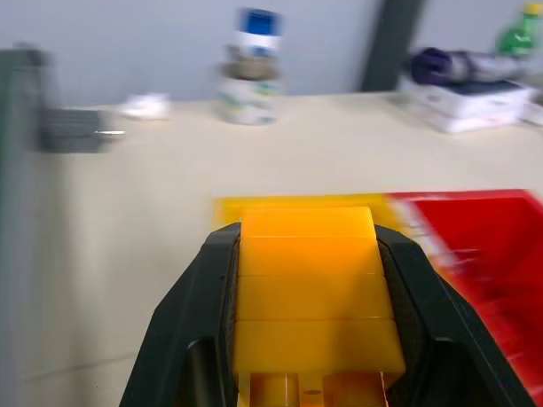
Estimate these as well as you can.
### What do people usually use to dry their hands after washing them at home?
A towel

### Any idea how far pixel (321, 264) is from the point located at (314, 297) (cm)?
0.8 centimeters

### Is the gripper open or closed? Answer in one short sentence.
The gripper looks closed.

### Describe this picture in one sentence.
A gripper with black sides and orange-yellow pads is seen close up over a pale tabletop, with a red container to the right and blurry items, including a can and a green bottle, near a light wall behind.

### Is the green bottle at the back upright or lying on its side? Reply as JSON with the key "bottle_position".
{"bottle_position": "upright"}

